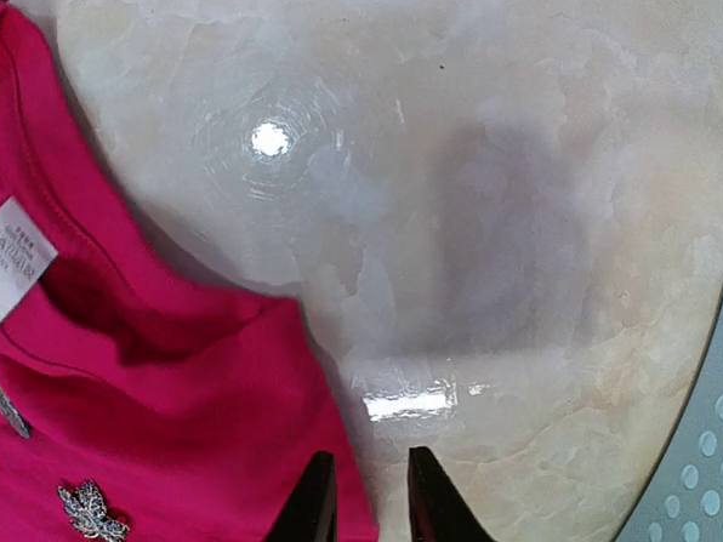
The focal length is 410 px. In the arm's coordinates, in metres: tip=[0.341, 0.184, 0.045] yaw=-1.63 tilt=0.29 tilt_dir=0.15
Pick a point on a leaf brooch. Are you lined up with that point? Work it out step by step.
Leaf brooch: at (85, 506)
Spot straight below the gripper: (371, 404)
Gap right in the image ~ -0.129 m
Gap up in the image ~ -0.066 m
Image right, in the arm's axes = (cos(yaw), sin(yaw)) = (cos(-1.63), sin(-1.63)) = (-0.059, -0.998)
Image up, in the arm's axes = (-sin(yaw), cos(yaw)) = (0.998, -0.059)
Move = gap right * image right + gap up * image up = -0.129 * (-0.059, -0.998) + (-0.066) * (0.998, -0.059) = (-0.058, 0.133) m
New position = tip + move = (0.341, 0.184) + (-0.058, 0.133) = (0.283, 0.317) m
Distance to move = sqrt((-0.058)**2 + 0.133**2) = 0.145 m
Lined up (within 0.02 m)? 0.145 >= 0.02, so no
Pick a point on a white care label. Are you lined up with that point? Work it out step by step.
White care label: at (12, 254)
Spot straight below the gripper: (371, 404)
Gap right in the image ~ -0.117 m
Gap up in the image ~ 0.051 m
Image right, in the arm's axes = (cos(yaw), sin(yaw)) = (cos(-1.63), sin(-1.63)) = (-0.059, -0.998)
Image up, in the arm's axes = (-sin(yaw), cos(yaw)) = (0.998, -0.059)
Move = gap right * image right + gap up * image up = -0.117 * (-0.059, -0.998) + 0.051 * (0.998, -0.059) = (0.058, 0.114) m
New position = tip + move = (0.341, 0.184) + (0.058, 0.114) = (0.399, 0.298) m
Distance to move = sqrt(0.058**2 + 0.114**2) = 0.128 m
Lined up (within 0.02 m)? 0.128 >= 0.02, so no
